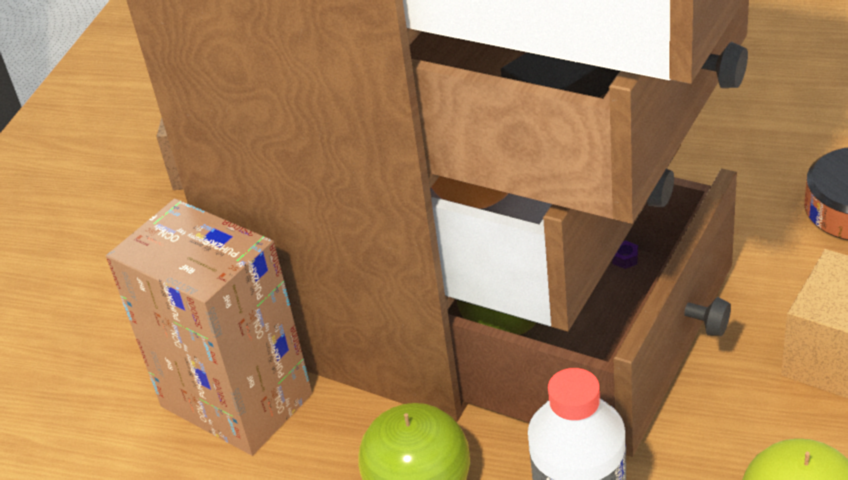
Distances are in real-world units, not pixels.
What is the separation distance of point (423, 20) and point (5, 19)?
2743 millimetres

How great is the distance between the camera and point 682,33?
26.18 inches

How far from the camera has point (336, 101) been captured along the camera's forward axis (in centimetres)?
80.3

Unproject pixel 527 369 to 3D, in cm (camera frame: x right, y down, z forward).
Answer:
(7.0, 8.7, 90.3)

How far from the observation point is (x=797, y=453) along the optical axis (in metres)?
0.819

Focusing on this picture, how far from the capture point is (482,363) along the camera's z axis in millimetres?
923

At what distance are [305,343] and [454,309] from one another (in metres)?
0.120

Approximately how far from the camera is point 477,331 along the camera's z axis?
0.904 meters

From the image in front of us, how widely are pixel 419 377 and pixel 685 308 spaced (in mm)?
193

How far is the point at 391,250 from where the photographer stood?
86.9 cm

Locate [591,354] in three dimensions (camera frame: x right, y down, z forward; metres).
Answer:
(0.122, 0.084, 0.978)

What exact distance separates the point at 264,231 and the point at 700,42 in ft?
1.190

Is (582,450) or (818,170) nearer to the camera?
(582,450)

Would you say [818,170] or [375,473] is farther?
[818,170]

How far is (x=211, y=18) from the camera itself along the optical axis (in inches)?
31.87

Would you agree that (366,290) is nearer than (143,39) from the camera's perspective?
No

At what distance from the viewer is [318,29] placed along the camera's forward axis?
77.1 centimetres
